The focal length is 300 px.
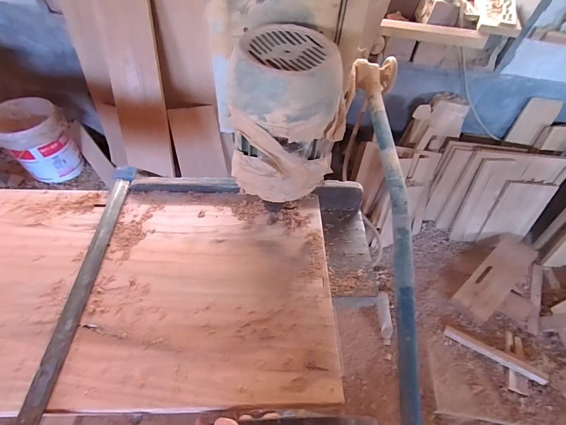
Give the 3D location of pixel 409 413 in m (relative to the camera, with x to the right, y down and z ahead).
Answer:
(0.164, 0.261, 0.392)

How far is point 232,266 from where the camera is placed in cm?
55.2

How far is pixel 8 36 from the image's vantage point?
1.346m

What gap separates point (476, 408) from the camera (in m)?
1.200

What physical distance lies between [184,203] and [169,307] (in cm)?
22.6

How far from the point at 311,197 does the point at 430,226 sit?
124.0 centimetres

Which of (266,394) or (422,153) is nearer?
(266,394)

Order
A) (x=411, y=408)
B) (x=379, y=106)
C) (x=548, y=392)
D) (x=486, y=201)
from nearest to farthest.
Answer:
(x=411, y=408), (x=379, y=106), (x=548, y=392), (x=486, y=201)

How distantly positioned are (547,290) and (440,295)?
1.715 feet

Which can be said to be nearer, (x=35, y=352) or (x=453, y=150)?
(x=35, y=352)

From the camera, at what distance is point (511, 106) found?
1.321 meters

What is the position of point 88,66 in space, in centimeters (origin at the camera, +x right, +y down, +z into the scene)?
(-91.1, -68.2, 141.1)

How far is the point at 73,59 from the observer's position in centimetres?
153.4

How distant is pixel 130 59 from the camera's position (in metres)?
1.169

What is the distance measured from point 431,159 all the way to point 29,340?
1.460 m

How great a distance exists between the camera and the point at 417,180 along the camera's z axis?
1.390 m

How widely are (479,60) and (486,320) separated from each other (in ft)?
3.601

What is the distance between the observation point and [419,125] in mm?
1349

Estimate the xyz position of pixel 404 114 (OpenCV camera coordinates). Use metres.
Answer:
(0.587, -0.474, 1.461)

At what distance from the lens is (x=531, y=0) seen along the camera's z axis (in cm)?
109.0

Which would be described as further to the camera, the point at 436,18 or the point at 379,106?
the point at 436,18

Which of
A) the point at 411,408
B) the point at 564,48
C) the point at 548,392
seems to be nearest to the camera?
the point at 411,408

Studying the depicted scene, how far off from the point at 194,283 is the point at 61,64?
164.7 centimetres
